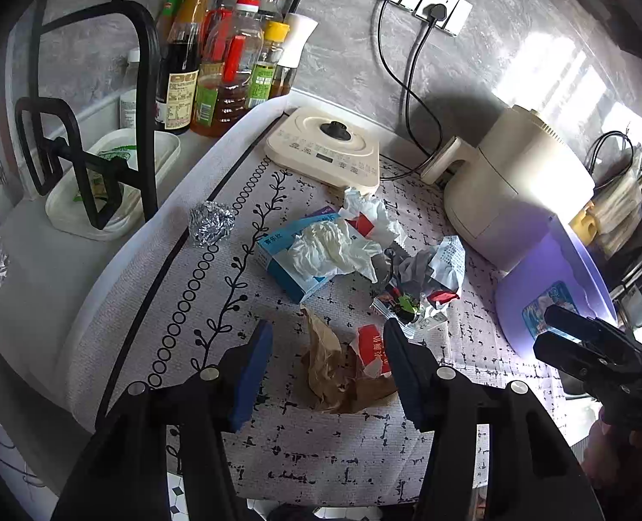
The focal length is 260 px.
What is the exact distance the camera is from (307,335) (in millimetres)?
210

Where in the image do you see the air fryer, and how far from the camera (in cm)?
(517,191), 29.7 cm

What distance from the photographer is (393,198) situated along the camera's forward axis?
397 mm

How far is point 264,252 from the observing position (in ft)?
0.73

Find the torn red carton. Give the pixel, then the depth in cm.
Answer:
[372,352], 20.1 cm

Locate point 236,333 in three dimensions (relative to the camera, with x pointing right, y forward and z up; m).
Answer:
(-0.066, 0.191, -0.057)

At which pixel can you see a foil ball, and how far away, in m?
[211, 222], 0.197 m

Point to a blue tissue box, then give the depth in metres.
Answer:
[293, 259], 0.210 metres

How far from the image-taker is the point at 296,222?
254 mm

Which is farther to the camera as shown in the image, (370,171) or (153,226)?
(370,171)

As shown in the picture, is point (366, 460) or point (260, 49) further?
point (260, 49)

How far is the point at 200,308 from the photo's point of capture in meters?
0.19

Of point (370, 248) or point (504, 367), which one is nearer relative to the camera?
point (370, 248)

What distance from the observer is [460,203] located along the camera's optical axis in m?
0.39

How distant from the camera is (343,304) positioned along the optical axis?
24.4 cm

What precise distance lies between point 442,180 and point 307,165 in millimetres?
338

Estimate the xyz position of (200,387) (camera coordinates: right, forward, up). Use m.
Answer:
(-0.039, 0.070, -0.040)

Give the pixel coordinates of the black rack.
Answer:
(95, 158)

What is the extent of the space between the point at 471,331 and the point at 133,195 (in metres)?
0.42

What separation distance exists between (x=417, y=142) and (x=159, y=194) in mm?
475

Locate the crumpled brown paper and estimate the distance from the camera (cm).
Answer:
(327, 369), 17.3 cm

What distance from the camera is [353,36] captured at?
343 mm

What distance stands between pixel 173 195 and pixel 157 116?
0.630ft
